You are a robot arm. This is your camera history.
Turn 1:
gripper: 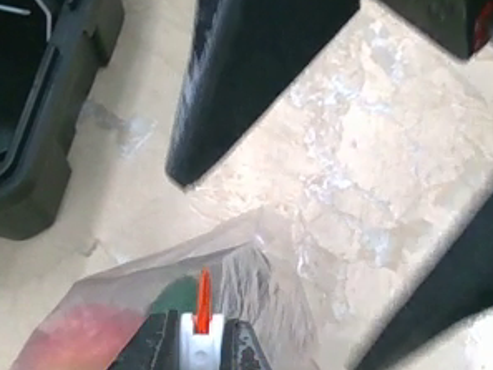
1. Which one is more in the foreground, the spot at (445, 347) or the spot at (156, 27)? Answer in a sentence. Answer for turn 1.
The spot at (445, 347) and the spot at (156, 27) differ in depth, and the closer of them is the spot at (445, 347).
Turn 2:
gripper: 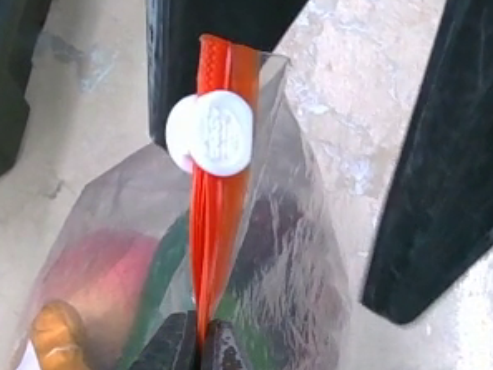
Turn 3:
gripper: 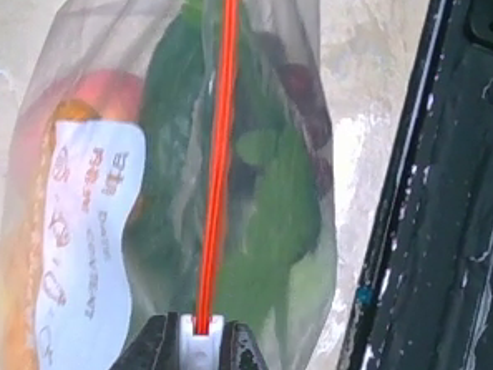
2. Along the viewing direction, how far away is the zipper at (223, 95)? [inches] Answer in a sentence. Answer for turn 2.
The zipper at (223, 95) is at a depth of 5.2 inches.
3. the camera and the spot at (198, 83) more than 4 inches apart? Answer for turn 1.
yes
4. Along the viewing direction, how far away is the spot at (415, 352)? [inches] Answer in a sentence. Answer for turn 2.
The camera sees the spot at (415, 352) at a depth of 14.9 inches.
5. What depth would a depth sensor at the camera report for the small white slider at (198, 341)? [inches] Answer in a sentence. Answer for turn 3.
From where the picture was taken, the small white slider at (198, 341) is about 5.0 inches away.
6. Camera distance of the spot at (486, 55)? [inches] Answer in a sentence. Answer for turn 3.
The spot at (486, 55) has a depth from the camera of 17.5 inches.
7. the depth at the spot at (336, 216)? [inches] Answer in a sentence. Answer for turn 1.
The spot at (336, 216) lies at roughly 17.0 inches from the camera.
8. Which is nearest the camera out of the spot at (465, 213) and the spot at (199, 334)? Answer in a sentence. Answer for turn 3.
Out of the spot at (465, 213) and the spot at (199, 334), closest to the camera is the spot at (199, 334).
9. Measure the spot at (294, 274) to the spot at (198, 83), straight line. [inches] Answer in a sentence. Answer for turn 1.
The real-world distance between the spot at (294, 274) and the spot at (198, 83) is approximately 9.9 inches.
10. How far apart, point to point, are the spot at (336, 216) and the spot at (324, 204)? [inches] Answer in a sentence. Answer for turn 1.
The real-world distance between the spot at (336, 216) and the spot at (324, 204) is approximately 0.4 inches.
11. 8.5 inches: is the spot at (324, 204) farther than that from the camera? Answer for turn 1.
yes
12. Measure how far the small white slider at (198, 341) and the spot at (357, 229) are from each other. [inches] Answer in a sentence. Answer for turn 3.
The distance separating the small white slider at (198, 341) and the spot at (357, 229) is roughly 11.8 inches.
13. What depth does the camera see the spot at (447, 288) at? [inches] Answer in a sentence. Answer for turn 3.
The spot at (447, 288) is at a depth of 16.5 inches.
